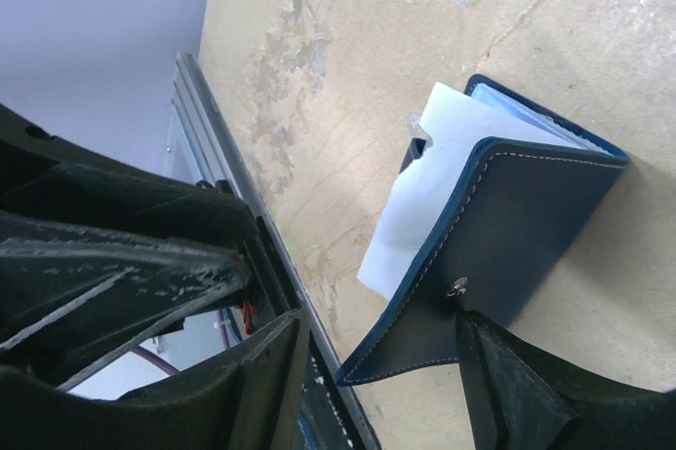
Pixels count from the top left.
Say whether the arm needs to shift left or right to align with the snap at x=457, y=287.
Answer:
right
Say the depth of the snap at x=457, y=287. [centimetres] No need to be exact.
Answer:
13
